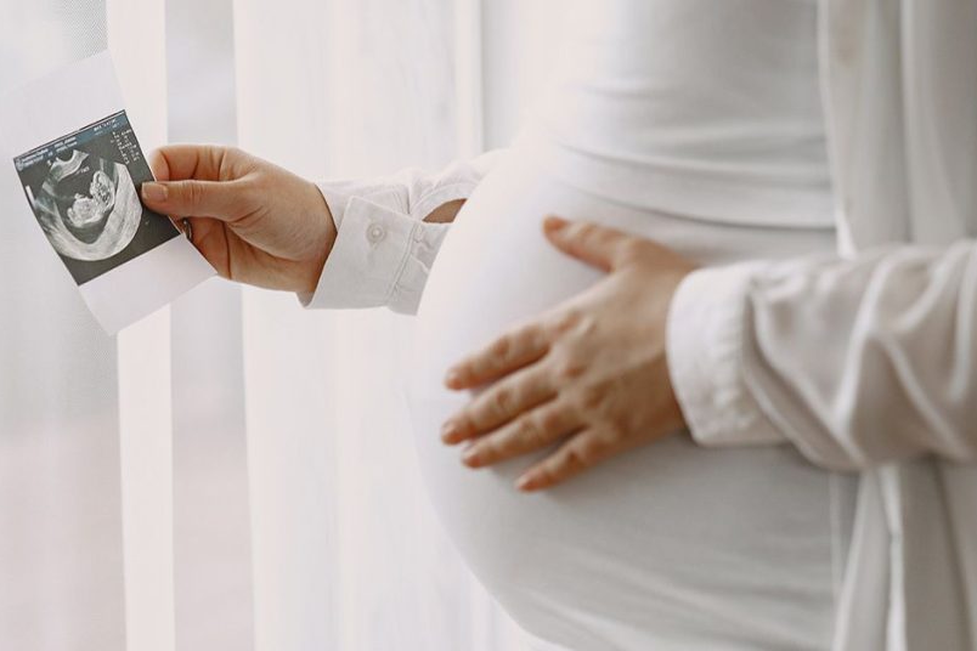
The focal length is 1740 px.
Looking at the picture, what's the actual width of the ultrasound photo at (92, 197)?
A) 8 cm
B) 3 cm
C) 1 cm
D) 5 cm
A) 8 cm
What's nearer the camera in this picture, the ultrasound photo at (92, 197) or the shirt cuff at (715, 357)?
A) the shirt cuff
B) the ultrasound photo
A) the shirt cuff
